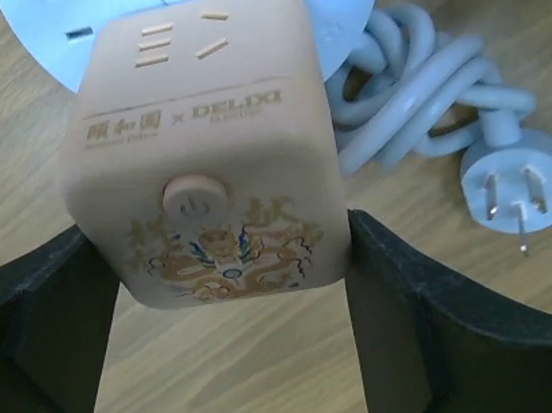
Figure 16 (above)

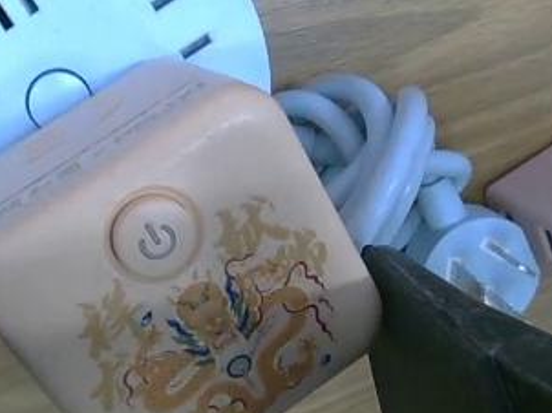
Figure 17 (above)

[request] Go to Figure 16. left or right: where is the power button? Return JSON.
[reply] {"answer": "left"}
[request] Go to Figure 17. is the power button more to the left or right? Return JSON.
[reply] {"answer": "left"}
